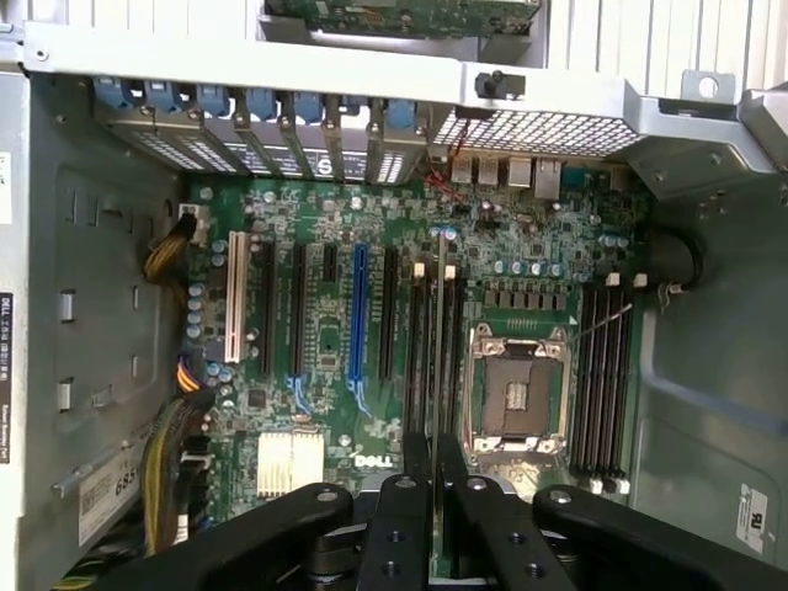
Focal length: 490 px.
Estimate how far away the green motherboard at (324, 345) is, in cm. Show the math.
Actual size ≈ 27.4 cm
Edges: (185, 349), (576, 339)
Size in pixels = √((576 − 185)² + (349 − 339)²) = 391 px
Depth = focal length × actual size ÷ size in pixels = 490 × 27.4 ÷ 391 = 34.3 cm
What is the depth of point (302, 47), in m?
0.177
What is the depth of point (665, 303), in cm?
33.3
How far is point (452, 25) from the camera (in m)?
0.302
